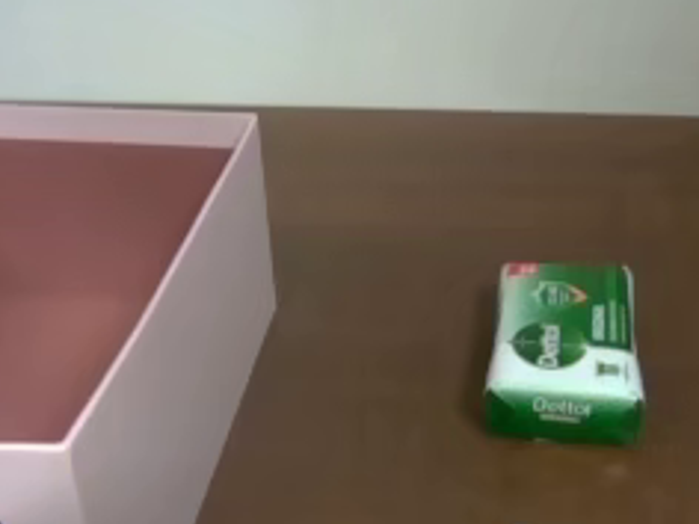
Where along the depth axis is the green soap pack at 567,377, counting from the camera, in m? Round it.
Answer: roughly 0.35 meters
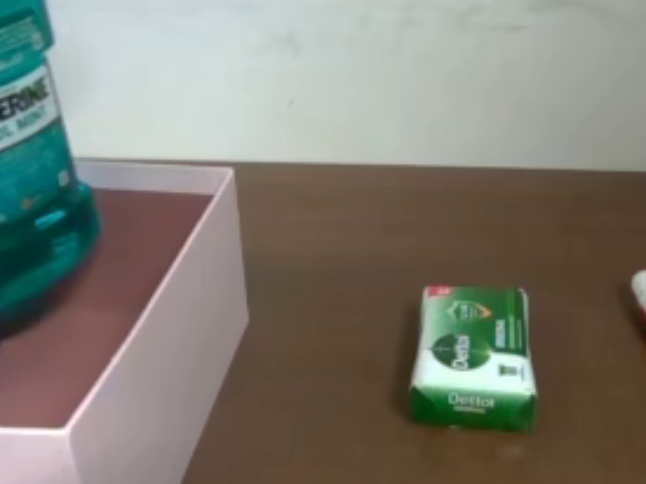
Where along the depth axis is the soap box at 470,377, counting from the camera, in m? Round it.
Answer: roughly 0.35 meters
